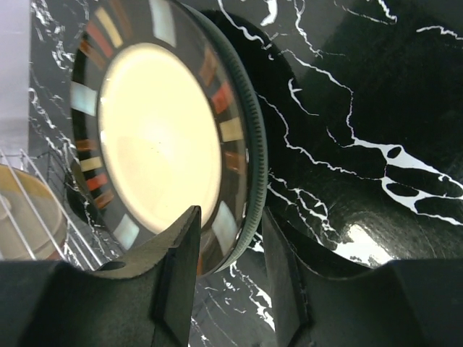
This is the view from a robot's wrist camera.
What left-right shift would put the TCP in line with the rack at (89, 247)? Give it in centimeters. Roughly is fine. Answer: 19 to the left
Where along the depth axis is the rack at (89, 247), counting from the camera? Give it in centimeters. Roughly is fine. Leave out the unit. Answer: 37
